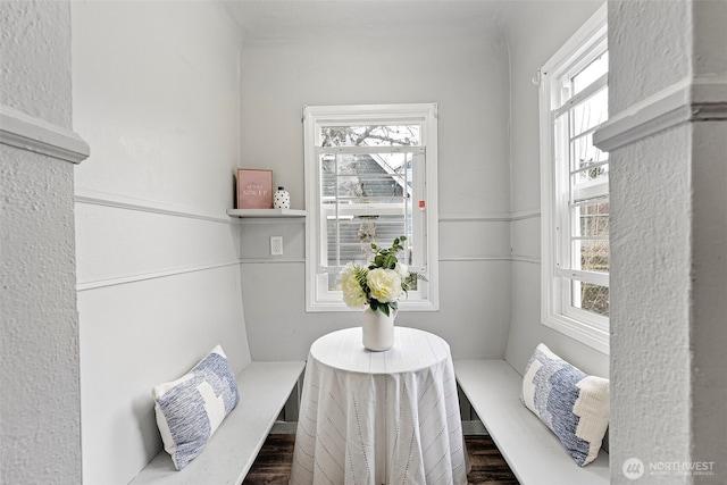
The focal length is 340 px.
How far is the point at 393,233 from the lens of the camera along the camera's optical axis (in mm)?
2332

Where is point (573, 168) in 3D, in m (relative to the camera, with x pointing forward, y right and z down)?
(1.64, 1.01, -0.36)

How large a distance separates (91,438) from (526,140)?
238 centimetres

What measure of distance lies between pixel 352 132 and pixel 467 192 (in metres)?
0.88

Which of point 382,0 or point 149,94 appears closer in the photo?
point 149,94

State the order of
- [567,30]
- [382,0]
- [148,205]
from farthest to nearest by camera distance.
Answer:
[382,0] → [567,30] → [148,205]

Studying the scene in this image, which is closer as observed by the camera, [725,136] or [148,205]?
[725,136]

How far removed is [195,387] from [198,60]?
5.27 feet

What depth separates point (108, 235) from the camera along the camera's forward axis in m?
1.15

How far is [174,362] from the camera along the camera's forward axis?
1.47 meters

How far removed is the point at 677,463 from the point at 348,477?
124cm

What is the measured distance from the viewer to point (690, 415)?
39 cm

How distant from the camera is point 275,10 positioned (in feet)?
6.80

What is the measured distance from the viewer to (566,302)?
1715 mm

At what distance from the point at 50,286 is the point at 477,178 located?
2237mm

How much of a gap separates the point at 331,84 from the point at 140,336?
6.07ft

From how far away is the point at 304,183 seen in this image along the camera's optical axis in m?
2.30

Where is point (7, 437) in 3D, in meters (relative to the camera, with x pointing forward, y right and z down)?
(0.38, -0.40, 0.22)

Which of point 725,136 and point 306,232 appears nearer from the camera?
point 725,136

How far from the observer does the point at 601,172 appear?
1477 mm

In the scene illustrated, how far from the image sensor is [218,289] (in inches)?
77.4

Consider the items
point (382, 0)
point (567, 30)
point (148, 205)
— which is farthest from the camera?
point (382, 0)

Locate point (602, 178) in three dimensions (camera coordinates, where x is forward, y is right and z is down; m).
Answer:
(1.45, 1.02, -0.27)
